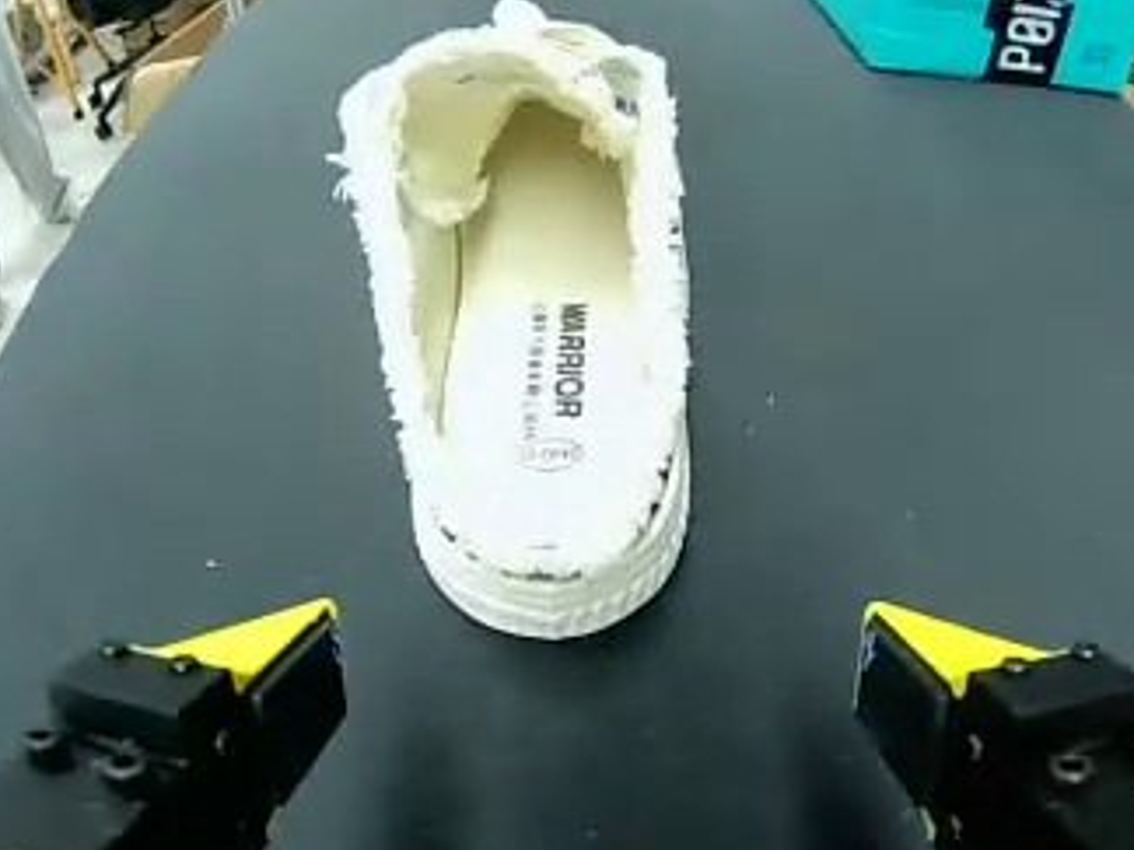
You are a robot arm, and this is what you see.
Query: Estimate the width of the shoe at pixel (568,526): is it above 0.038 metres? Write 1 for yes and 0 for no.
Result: 1
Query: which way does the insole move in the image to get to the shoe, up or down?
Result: down
